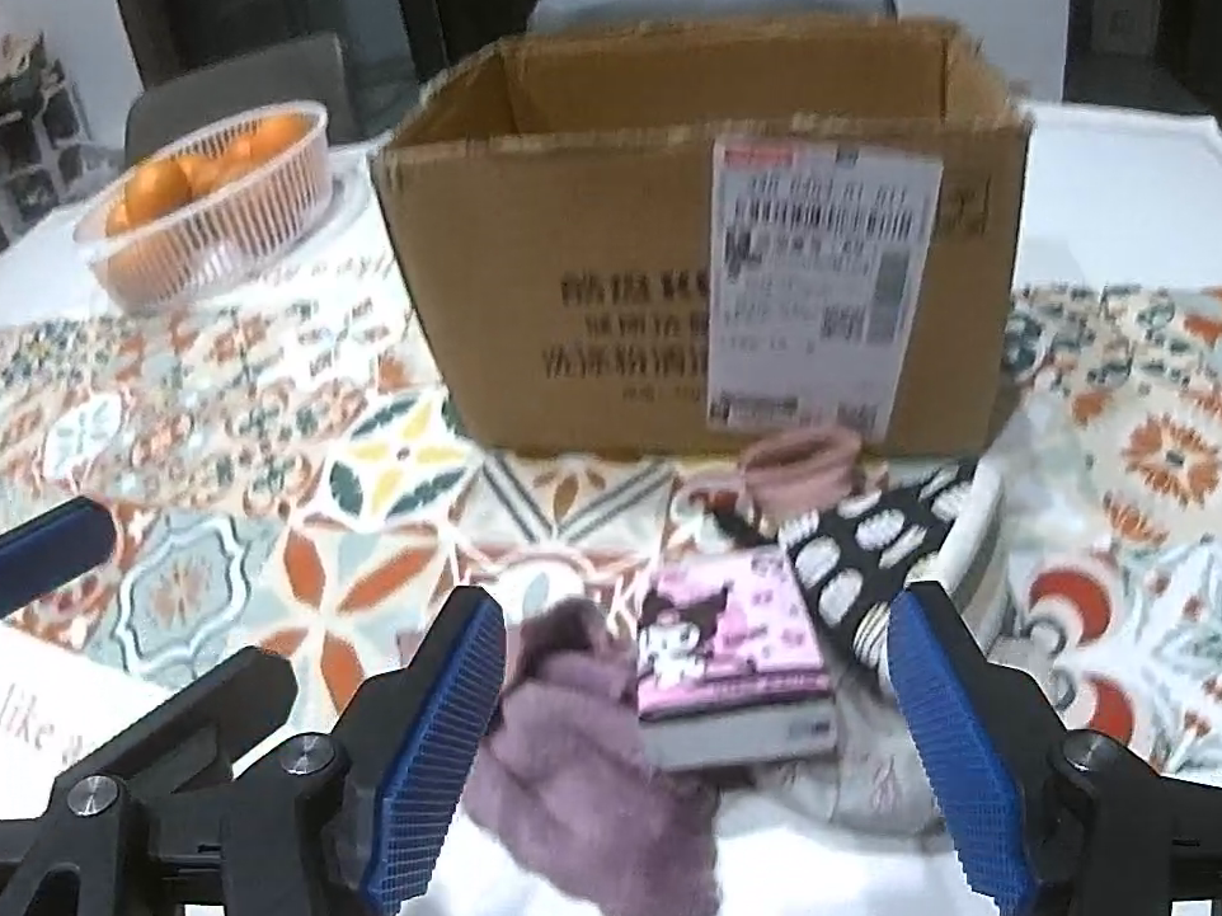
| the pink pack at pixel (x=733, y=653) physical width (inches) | 2.0 |
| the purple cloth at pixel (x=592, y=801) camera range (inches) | 8.4 |
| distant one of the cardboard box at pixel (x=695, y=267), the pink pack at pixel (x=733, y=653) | cardboard box |
